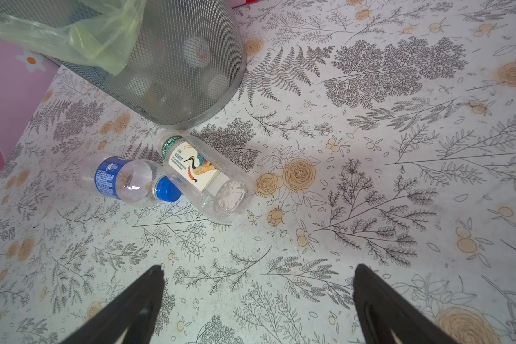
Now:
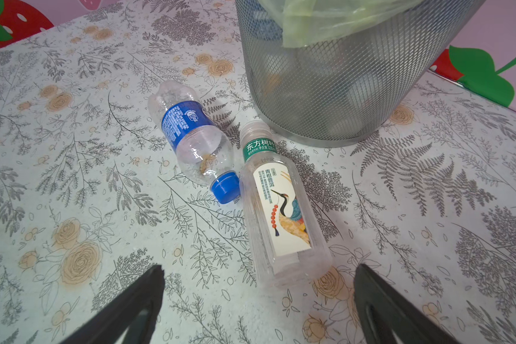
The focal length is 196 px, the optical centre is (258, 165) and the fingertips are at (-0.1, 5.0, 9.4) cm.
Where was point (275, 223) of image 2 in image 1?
[192, 176]
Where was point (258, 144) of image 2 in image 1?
[167, 145]
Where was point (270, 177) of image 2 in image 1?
[179, 155]
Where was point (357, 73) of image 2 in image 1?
[179, 44]
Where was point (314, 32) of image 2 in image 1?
[120, 52]
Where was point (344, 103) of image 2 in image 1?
[199, 70]
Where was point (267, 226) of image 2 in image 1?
[189, 182]
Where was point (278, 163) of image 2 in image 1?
[181, 143]
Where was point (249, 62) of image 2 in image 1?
[126, 101]
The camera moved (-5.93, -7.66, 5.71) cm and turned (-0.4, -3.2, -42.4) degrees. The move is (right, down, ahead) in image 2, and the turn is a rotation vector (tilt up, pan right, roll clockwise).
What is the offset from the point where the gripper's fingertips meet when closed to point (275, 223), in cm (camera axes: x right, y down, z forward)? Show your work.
Same point in image 1: (192, 176)
Lens distortion: small
With the camera's turn undone = (192, 176) rotated by (0.4, 3.2, 42.4) degrees = (213, 132)
Disparity in y = 132 - 223 = -91 px
Pixels from centre = 132 - 165 = -33 px
Depth = (focal length × move down - pixels from centre × move ahead) / disparity = (196 × (-7.66) - (-33) × 5.71) / (-91) = (-1501.36 - (-188.43)) / (-91) = -1312.93 / (-91) = 14.4 cm
Right of the camera ≈ 1.3 cm
Down from the camera ≈ 4.0 cm
From the fingertips = (right, down, depth) - fingertips = (1.3, 4.0, 14.4) - (-0.1, 5.0, 9.4) = (1.4, -1.0, 5.0) cm
Would the fingertips close on that exact spot? no
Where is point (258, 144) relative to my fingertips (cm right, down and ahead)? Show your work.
Same point in image 1: (167, 145)
Lens distortion: small
With the camera's turn undone = (167, 145) rotated by (0.4, 3.2, 42.4) degrees = (216, 93)
Disparity in y = 93 - 144 = -51 px
Pixels from centre = 93 - 165 = -72 px
Depth = (focal length × move down - pixels from centre × move ahead) / disparity = (196 × (-7.66) - (-72) × 5.71) / (-51) = (-1501.36 - (-411.12)) / (-51) = -1090.24 / (-51) = 21.4 cm
Right of the camera ≈ 0.0 cm
Down from the camera ≈ -2.1 cm
From the fingertips = (right, down, depth) - fingertips = (0.0, -2.1, 21.4) - (-0.1, 5.0, 9.4) = (0.1, -7.1, 12.0) cm
Would the fingertips close on that exact spot? no
